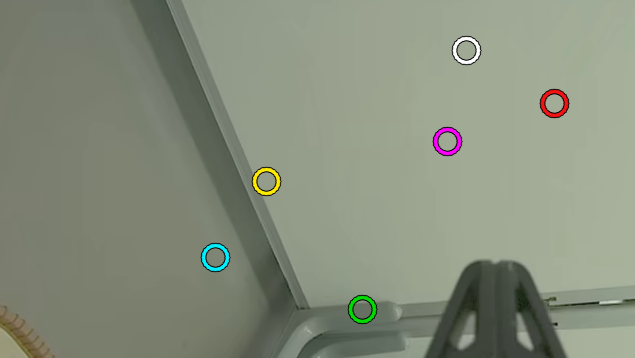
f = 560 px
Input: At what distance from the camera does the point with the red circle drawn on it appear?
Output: 67.9 cm
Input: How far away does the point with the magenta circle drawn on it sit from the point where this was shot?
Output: 75.1 cm
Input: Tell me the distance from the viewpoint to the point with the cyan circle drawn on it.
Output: 89.5 cm
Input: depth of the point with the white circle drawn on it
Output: 68.7 cm
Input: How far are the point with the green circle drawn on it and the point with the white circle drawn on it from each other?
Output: 46.4 cm
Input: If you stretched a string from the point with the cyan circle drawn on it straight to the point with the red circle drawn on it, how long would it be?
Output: 54.4 cm
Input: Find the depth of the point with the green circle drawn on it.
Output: 93.0 cm
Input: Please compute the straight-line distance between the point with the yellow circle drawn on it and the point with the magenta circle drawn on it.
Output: 28.0 cm
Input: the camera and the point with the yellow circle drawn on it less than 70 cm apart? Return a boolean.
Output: false
